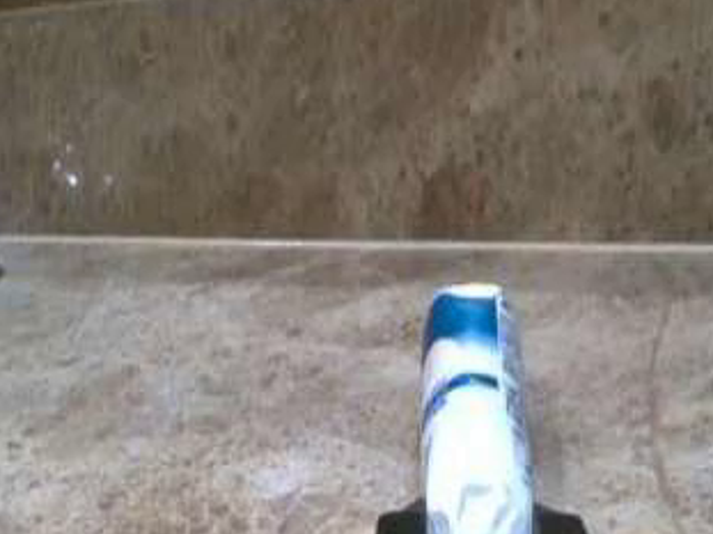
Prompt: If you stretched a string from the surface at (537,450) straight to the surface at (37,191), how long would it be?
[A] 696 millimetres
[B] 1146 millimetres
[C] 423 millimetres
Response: [C]

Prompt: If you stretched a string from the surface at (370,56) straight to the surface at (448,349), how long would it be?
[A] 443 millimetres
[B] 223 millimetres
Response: [B]

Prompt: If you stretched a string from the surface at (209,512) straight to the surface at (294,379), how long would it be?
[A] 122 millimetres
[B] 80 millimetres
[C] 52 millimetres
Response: [B]

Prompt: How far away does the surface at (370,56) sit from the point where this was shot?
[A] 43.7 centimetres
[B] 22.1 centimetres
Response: [A]

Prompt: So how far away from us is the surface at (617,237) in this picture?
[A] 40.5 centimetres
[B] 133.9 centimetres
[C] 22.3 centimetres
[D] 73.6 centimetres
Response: [A]

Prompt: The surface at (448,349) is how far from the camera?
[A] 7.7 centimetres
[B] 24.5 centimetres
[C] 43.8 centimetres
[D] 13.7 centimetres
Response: [B]

